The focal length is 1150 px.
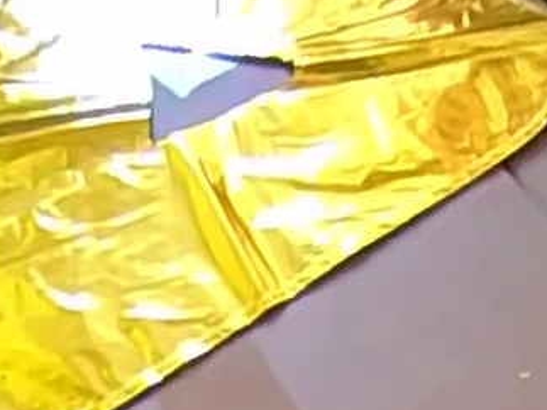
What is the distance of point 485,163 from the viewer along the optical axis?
19.48 inches

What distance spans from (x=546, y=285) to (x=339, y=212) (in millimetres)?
91

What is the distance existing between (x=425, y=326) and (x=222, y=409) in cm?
8.0

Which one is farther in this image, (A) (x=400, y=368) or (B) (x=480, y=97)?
(B) (x=480, y=97)

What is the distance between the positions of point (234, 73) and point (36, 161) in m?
0.104

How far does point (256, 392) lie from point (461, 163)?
5.70 inches

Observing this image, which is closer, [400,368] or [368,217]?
[400,368]

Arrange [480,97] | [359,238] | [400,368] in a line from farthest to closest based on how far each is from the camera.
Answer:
[480,97] > [359,238] > [400,368]

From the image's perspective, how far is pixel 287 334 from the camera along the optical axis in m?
0.430

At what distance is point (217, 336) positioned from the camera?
16.90 inches

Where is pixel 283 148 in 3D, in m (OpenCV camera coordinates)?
(0.005, -0.024, 0.498)

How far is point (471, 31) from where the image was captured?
1.831ft

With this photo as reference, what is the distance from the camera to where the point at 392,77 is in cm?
52.5

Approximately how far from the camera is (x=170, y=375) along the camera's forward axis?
41.6 centimetres

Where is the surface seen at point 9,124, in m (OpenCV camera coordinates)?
(-0.121, -0.037, 0.538)

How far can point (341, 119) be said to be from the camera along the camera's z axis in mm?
498

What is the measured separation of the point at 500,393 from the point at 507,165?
120 mm

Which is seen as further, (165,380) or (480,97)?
(480,97)

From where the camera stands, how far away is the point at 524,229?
1.504 feet

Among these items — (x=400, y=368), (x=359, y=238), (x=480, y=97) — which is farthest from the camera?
(x=480, y=97)

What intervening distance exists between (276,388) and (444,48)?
210mm

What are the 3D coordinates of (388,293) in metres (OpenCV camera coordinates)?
(0.044, 0.034, 0.437)

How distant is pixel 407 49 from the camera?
0.548 m
